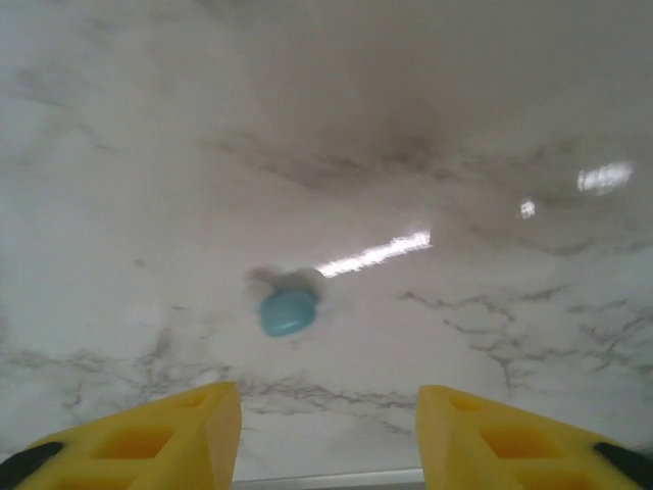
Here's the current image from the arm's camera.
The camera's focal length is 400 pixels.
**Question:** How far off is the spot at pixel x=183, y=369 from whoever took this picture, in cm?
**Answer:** It's about 18.5 centimetres away.

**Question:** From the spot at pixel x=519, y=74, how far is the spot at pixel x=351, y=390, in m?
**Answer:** That's roughly 0.127 metres.

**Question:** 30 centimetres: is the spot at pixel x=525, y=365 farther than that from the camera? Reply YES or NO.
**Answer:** NO

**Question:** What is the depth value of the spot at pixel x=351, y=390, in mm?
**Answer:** 163 millimetres, roughly.

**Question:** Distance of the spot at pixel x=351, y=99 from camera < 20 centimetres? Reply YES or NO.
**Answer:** YES

